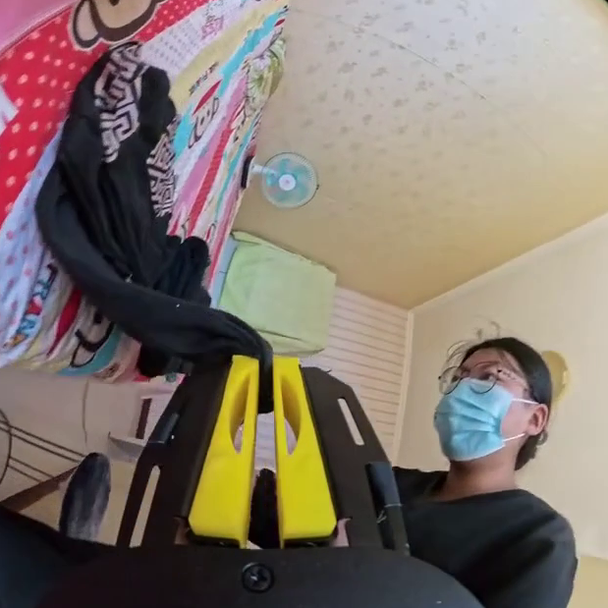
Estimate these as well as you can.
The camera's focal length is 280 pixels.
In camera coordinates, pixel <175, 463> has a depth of sixty-three millimetres.
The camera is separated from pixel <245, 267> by two thousand three hundred fifty-six millimetres.
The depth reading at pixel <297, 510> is fifty-six millimetres.
